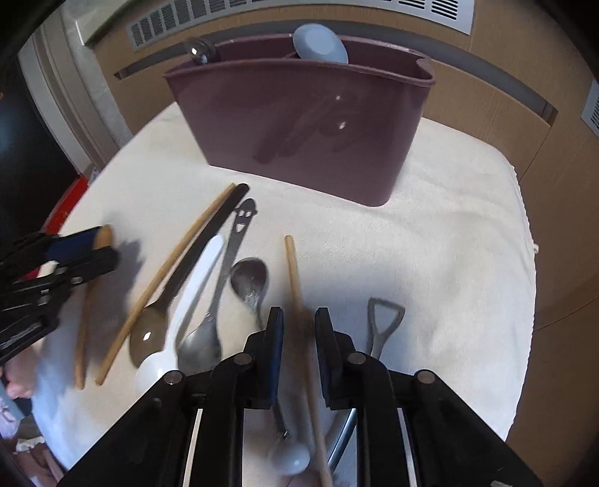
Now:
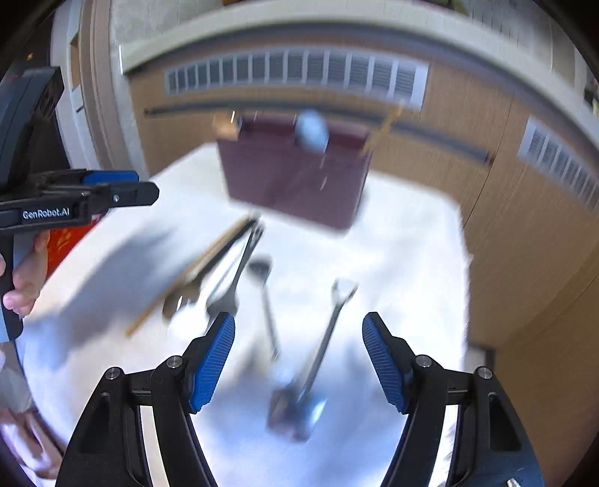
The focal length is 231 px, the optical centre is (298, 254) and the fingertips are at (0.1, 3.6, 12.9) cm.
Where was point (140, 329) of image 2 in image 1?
[110, 375]
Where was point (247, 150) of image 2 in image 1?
[220, 78]
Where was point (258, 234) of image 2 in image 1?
[248, 214]
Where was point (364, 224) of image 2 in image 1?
[407, 190]
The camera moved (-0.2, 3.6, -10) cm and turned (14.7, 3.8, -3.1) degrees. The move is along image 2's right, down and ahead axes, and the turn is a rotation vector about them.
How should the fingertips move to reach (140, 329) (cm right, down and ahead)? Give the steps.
Same point in image 1: (110, 375)
Lens distortion: too large to triangulate
Depth by eye ≈ 18.1 cm
Right of the camera ≈ -15.6 cm
Down from the camera ≈ 7.5 cm
From the fingertips = (right, down, depth) − fingertips = (-15.6, 7.5, 18.1) − (0.1, 3.6, 12.9) = (-15.7, 3.9, 5.2) cm
If I closed now, would that point be between the fingertips? no
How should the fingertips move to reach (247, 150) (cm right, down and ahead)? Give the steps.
Same point in image 1: (220, 78)
Lens distortion: too large to triangulate
Depth by eye ≈ 23.5 cm
Right of the camera ≈ -5.7 cm
Down from the camera ≈ -11.6 cm
From the fingertips = (right, down, depth) − fingertips = (-5.7, -11.6, 23.5) − (0.1, 3.6, 12.9) = (-5.8, -15.2, 10.6) cm
If I closed now, would that point be between the fingertips? no
